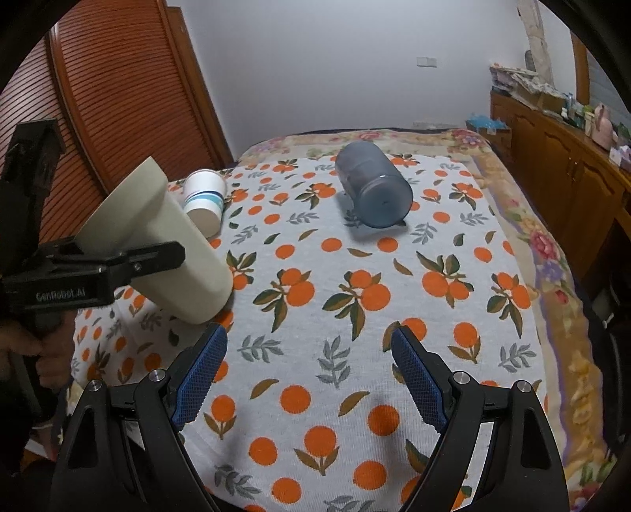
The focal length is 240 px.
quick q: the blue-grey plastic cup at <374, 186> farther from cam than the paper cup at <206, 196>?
nope
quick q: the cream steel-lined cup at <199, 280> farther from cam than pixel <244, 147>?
nope
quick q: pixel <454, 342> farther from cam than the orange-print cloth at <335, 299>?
nope
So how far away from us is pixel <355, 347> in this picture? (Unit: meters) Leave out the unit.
0.165
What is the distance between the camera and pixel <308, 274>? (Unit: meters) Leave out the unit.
0.223
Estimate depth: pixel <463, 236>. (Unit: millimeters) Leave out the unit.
214
